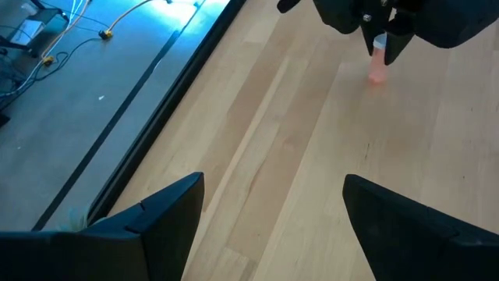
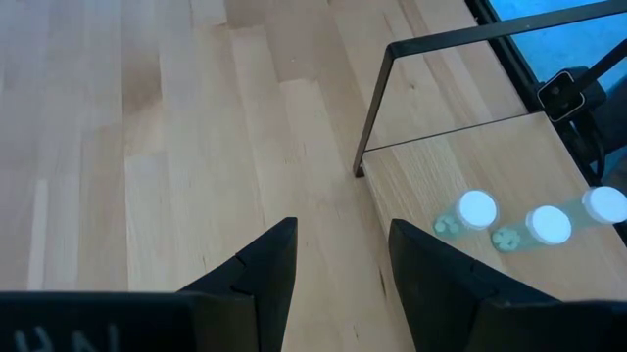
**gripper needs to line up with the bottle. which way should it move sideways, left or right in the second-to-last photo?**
Right

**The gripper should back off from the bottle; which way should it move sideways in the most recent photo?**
Left

